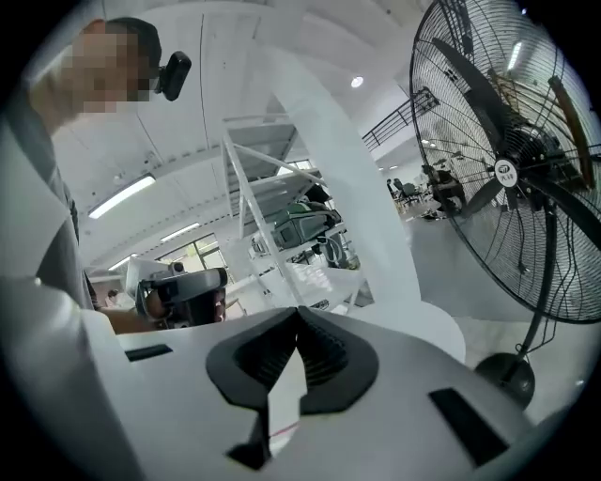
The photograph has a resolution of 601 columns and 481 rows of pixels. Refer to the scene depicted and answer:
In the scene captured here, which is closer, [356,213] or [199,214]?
[356,213]

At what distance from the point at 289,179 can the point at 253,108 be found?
1634 mm

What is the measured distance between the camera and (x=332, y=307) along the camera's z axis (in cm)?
78.9

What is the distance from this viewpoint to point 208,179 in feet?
8.58

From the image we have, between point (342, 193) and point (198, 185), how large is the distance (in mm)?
3195

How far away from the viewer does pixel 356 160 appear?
2.255ft

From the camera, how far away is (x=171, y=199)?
2.42 meters

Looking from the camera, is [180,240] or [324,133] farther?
[180,240]

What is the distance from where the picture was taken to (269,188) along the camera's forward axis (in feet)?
2.97

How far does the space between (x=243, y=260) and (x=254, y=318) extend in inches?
199.20

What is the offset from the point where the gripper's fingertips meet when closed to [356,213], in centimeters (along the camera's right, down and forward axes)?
(30.1, -16.6, 62.8)

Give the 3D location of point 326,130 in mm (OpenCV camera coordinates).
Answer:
(133, -570, 666)

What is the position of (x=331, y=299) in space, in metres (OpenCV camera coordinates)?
(0.191, 0.426, 0.875)

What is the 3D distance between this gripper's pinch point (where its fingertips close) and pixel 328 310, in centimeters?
79.0

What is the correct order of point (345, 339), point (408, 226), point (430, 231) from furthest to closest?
point (408, 226) → point (430, 231) → point (345, 339)

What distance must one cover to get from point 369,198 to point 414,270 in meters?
0.56

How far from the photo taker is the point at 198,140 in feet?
5.21

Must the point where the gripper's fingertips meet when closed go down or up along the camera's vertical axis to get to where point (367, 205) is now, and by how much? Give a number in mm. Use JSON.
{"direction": "up", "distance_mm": 200}

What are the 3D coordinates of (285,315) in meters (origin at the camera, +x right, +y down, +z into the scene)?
(-0.012, 0.055, 0.089)

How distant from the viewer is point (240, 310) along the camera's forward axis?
1613mm

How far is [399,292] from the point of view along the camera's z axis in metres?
0.67

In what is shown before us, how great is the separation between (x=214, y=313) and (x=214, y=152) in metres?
2.61

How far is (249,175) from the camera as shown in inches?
55.03

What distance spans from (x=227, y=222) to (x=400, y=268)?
17.334 ft

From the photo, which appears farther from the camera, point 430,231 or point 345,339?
point 430,231

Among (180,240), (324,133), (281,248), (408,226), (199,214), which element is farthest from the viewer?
(180,240)

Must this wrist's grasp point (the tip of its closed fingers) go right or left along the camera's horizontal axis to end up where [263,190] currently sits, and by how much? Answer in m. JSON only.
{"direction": "left", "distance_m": 0.245}
